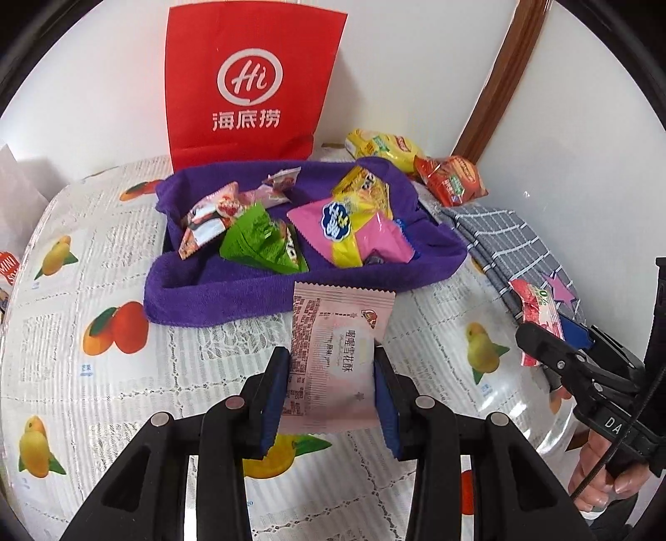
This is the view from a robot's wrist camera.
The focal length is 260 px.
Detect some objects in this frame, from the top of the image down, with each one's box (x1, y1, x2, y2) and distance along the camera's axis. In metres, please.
yellow snack bag: [345, 129, 423, 174]; 0.442 m
red snack bag: [414, 156, 488, 207]; 0.412 m
purple towel: [144, 158, 467, 327]; 0.181 m
yellow snack bag: [331, 166, 393, 220]; 0.304 m
pink yellow snack bag: [287, 166, 415, 268]; 0.234 m
gray plaid cloth: [414, 183, 585, 324]; 0.351 m
green snack bag: [219, 204, 309, 274]; 0.211 m

